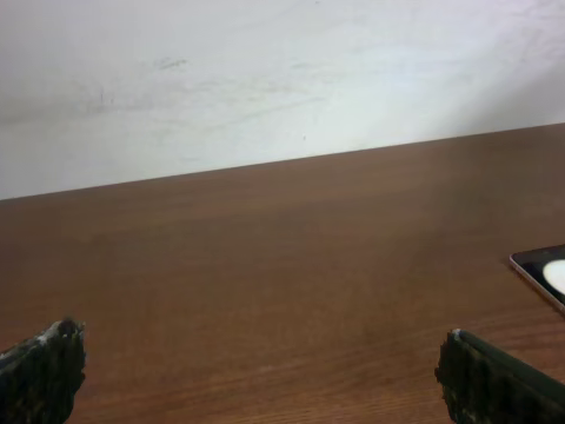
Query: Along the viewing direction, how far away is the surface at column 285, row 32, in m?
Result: Maybe 0.546 m.
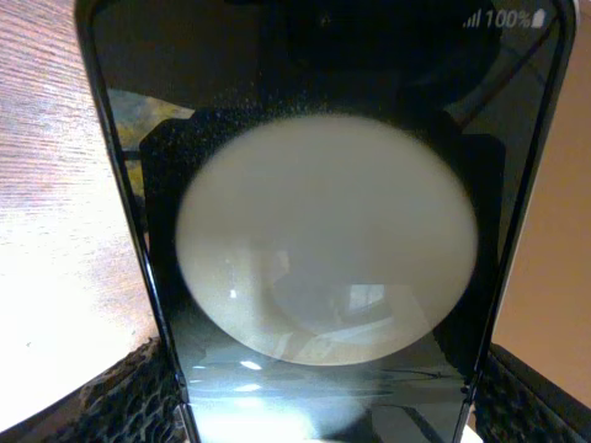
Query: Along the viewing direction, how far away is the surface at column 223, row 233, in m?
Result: Maybe 0.076 m.
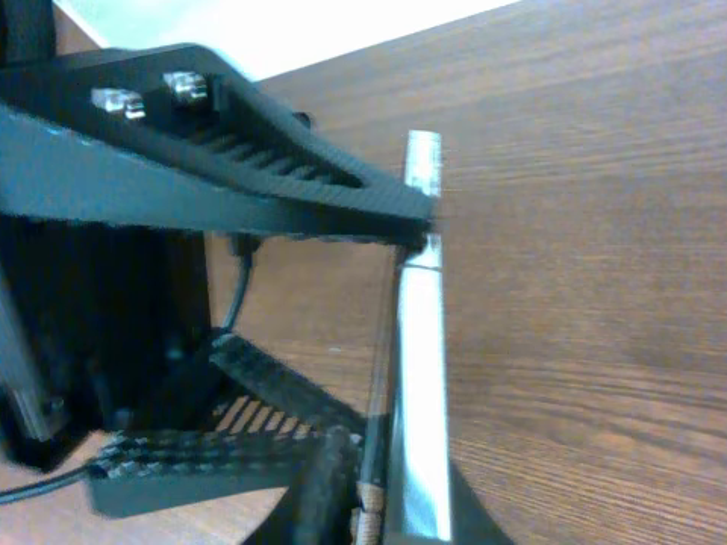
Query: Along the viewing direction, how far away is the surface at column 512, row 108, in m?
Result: Maybe 0.400 m.
